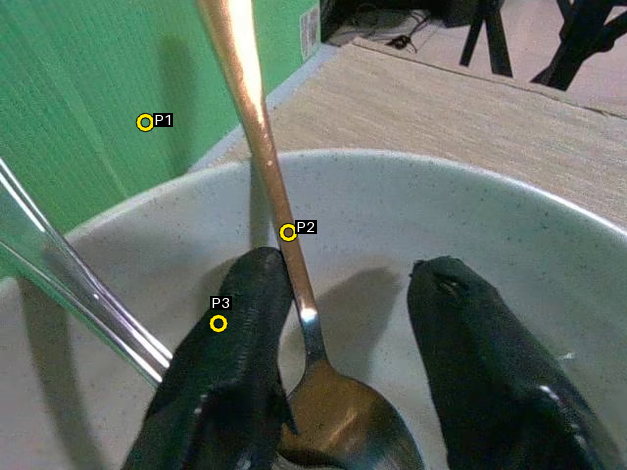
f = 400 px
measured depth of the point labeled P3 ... 3 in
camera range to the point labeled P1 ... 6 in
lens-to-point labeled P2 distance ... 4 in
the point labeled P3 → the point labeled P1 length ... 5 in
